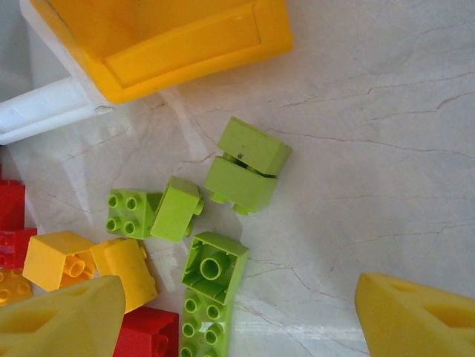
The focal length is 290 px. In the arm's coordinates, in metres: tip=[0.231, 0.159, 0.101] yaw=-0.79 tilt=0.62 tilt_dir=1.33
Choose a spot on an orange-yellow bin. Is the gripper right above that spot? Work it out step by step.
Orange-yellow bin: at (139, 47)
Spot straight below the gripper: (290, 245)
Error right in the image ≈ -0.073 m
Error up in the image ≈ 0.114 m
Image right, in the arm's axes = (cos(yaw), sin(yaw)) = (cos(-0.79), sin(-0.79)) = (0.704, -0.710)
Image up, in the arm's axes = (-sin(yaw), cos(yaw)) = (0.710, 0.704)
Move = error right × image right + error up × image up = -0.073 × (0.704, -0.710) + 0.114 × (0.710, 0.704) = (0.030, 0.132) m
Goal = tip + move = (0.231, 0.159) + (0.030, 0.132) = (0.261, 0.291) m
Distance to move = √(0.030² + 0.132²) = 0.135 m
Lined up (within 0.02 m)? 0.135 ≥ 0.02, so no
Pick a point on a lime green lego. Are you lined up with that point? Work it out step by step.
Lime green lego: at (182, 202)
Spot straight below the gripper: (290, 245)
Error right in the image ≈ -0.057 m
Error up in the image ≈ 0.027 m
Image right, in the arm's axes = (cos(yaw), sin(yaw)) = (cos(-0.79), sin(-0.79)) = (0.704, -0.710)
Image up, in the arm's axes = (-sin(yaw), cos(yaw)) = (0.710, 0.704)
Move = error right × image right + error up × image up = -0.057 × (0.704, -0.710) + 0.027 × (0.710, 0.704) = (-0.021, 0.059) m
Goal = tip + move = (0.231, 0.159) + (-0.021, 0.059) = (0.210, 0.218) m
Distance to move = √((-0.021)² + 0.059²) = 0.063 m
Lined up (within 0.02 m)? 0.063 ≥ 0.02, so no
